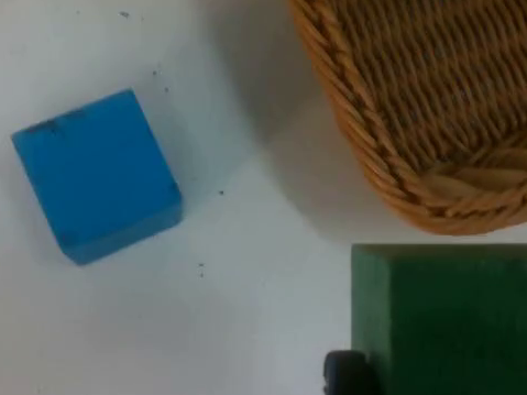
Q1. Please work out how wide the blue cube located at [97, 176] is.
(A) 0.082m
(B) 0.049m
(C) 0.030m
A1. B

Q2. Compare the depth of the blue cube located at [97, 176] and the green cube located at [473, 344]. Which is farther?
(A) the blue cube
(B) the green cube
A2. A

